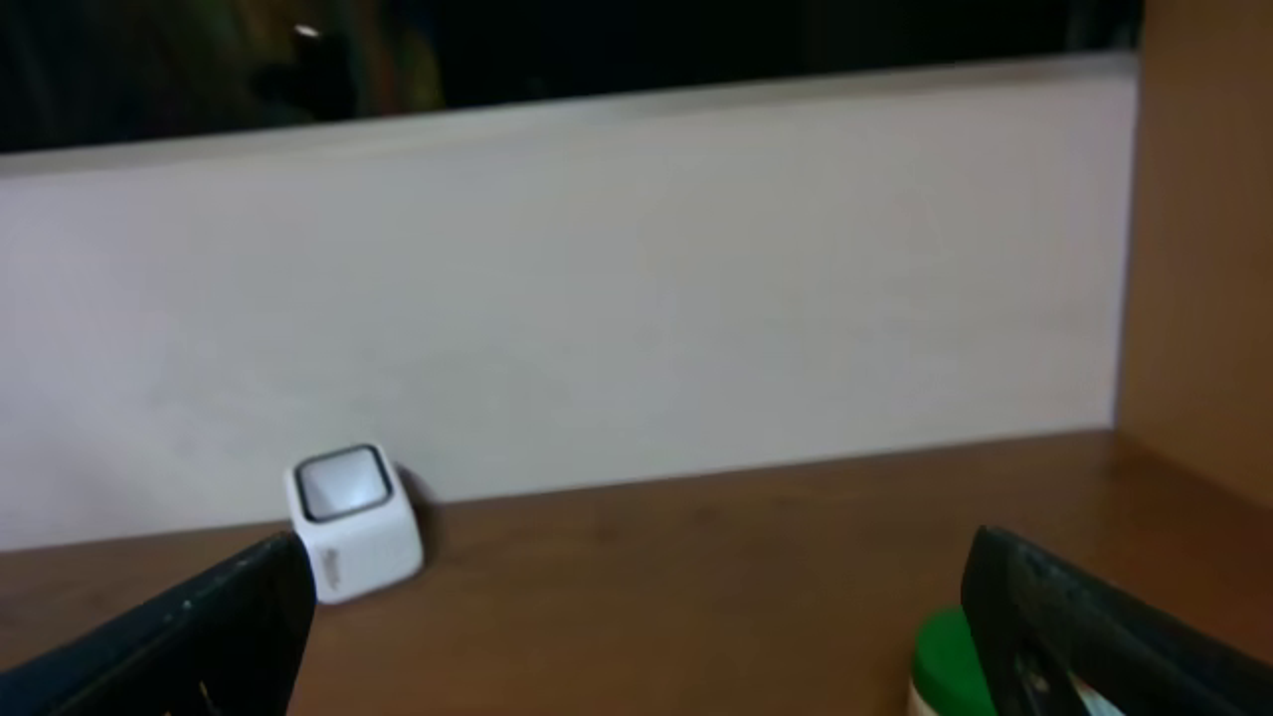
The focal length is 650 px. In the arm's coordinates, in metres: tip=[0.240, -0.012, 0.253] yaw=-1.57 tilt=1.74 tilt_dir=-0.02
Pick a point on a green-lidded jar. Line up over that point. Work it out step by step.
Green-lidded jar: at (947, 679)
Where the gripper would land: below the picture
Offset right in the picture ~ 0.121 m
Offset up in the picture ~ 0.158 m
Picture right, in the arm's axes = (cos(yaw), sin(yaw)) = (cos(-1.57), sin(-1.57)) = (0.001, -1.000)
Picture up, in the arm's axes = (-sin(yaw), cos(yaw)) = (1.000, 0.001)
Move = offset right * picture right + offset up * picture up = 0.121 * (0.001, -1.000) + 0.158 * (1.000, 0.001) = (0.158, -0.121) m
Goal = tip + move = (0.240, -0.012) + (0.158, -0.121) = (0.398, -0.133) m
Distance to move = sqrt(0.158**2 + (-0.121)**2) = 0.199 m
Lined up before the move (within 0.02 m)? 0.199 >= 0.02, so no
